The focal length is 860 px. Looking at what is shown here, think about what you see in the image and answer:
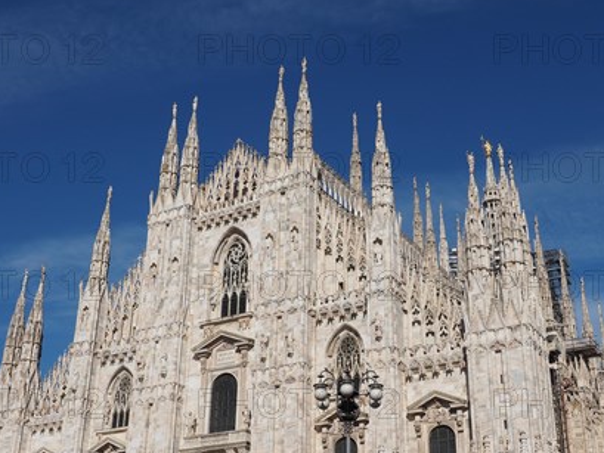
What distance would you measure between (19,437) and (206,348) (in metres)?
11.9

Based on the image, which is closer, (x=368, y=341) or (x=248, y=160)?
(x=368, y=341)

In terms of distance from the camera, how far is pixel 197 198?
4639 cm

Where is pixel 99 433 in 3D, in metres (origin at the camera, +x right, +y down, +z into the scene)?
(-10.11, 10.35, 43.10)

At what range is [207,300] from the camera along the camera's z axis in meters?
43.4

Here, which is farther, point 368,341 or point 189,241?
point 189,241

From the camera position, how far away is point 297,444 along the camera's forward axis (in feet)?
118

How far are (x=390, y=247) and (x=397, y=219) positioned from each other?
2146mm

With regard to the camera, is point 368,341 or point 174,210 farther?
point 174,210

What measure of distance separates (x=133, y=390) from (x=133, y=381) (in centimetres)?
65

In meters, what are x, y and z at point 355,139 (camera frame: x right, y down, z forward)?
(3.23, -5.27, 51.84)

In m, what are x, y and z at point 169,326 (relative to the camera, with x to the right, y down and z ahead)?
(-6.57, 4.98, 42.61)

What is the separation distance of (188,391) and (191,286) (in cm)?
547

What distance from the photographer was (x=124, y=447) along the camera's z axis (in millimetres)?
41701

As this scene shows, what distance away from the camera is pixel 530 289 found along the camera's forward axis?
3482 centimetres

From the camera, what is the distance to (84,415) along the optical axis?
43466mm

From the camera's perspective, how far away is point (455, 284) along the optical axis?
52.6 meters

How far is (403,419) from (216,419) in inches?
393

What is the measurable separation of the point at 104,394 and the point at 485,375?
817 inches

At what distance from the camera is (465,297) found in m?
35.2

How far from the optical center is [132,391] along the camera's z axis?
1688 inches
